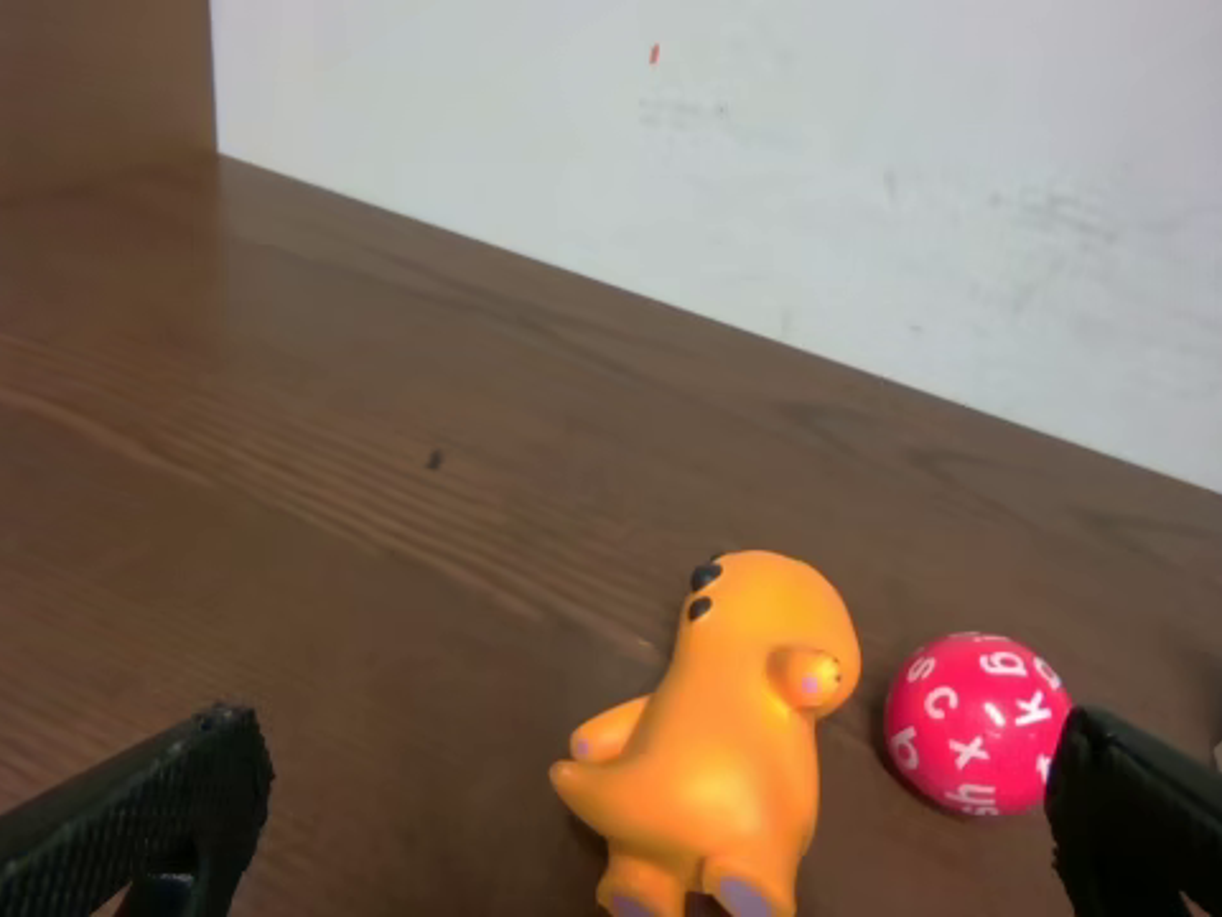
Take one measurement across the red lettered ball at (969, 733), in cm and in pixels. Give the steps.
Physical span ≈ 6.2 cm
Edges: (947, 806), (999, 638)
Apparent span = √((999 − 947)² + (806 − 638)²) = 176 px
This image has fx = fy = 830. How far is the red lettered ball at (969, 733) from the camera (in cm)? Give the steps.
Distance = focal length × physical span ÷ apparent span = 830 × 6.2 ÷ 176 = 29.2 cm
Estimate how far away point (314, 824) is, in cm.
24.9
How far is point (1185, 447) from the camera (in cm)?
56.7
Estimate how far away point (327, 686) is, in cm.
29.0
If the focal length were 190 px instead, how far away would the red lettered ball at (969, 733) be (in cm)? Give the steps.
Distance = focal length × physical span ÷ apparent span = 190 × 6.2 ÷ 176 = 6.7 cm
